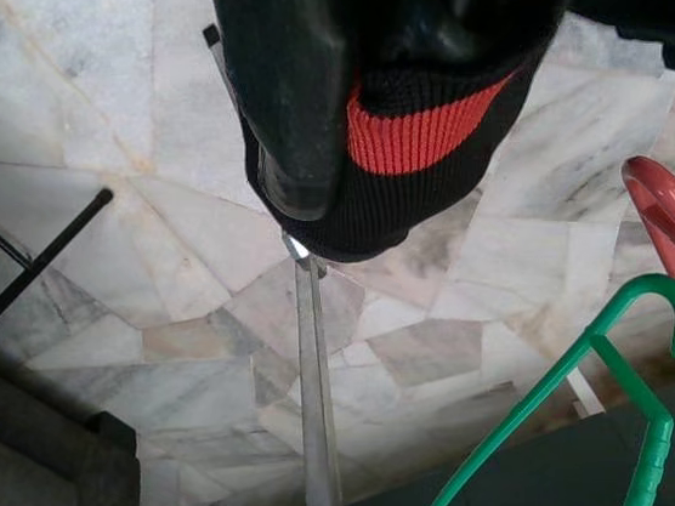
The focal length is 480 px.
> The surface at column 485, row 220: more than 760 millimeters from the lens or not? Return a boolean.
true
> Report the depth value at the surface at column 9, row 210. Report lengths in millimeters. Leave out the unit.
823
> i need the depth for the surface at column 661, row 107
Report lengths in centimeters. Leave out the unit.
87.4
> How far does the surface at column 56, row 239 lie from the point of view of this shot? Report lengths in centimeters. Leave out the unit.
74.3
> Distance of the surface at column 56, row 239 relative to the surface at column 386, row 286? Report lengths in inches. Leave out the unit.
24.7
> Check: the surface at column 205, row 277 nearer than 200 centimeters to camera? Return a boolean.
true
